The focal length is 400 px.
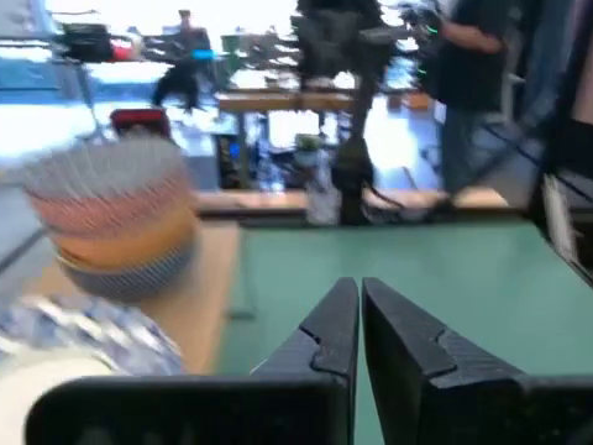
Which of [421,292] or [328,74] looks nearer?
[328,74]

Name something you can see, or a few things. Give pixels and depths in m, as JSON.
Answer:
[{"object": "bowls", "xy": [120, 220], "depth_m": 0.309}]

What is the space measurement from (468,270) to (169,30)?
329.8 centimetres

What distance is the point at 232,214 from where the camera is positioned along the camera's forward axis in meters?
0.858

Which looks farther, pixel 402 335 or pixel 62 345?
pixel 62 345

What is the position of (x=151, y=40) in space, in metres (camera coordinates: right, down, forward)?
(-1.161, -1.465, 3.291)

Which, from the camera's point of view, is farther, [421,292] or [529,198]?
[529,198]

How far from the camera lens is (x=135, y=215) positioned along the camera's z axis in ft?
1.027

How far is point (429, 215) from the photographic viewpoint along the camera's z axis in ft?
2.749

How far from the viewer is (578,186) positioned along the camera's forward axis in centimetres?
81.2

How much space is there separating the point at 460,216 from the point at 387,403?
0.848 m

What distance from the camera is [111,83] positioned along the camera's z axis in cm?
346.6

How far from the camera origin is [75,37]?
332.3 centimetres

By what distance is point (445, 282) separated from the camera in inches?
25.68

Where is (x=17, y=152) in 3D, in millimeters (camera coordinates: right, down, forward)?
(-2228, -559, 3335)

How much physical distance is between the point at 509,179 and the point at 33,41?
398.3 cm

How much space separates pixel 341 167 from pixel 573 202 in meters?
0.530

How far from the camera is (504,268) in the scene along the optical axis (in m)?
0.685
